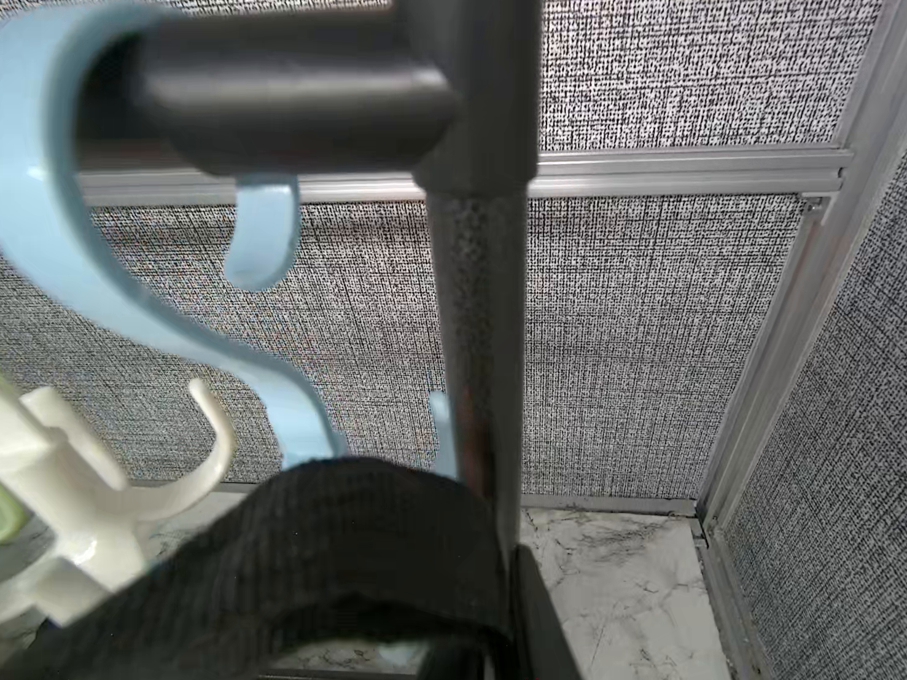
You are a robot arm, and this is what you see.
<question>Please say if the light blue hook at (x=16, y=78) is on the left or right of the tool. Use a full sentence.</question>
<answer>To bring the tool in line with the light blue hook at (x=16, y=78), nudge it left.</answer>
